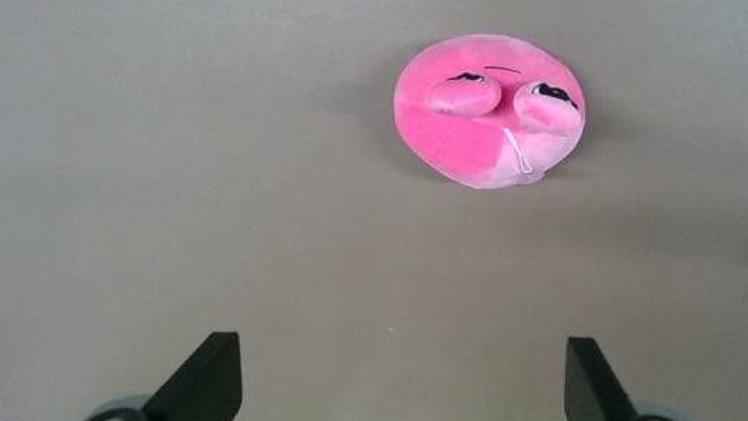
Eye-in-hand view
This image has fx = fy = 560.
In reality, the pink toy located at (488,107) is 7 inches wide.
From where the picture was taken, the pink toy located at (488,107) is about 18 inches away.
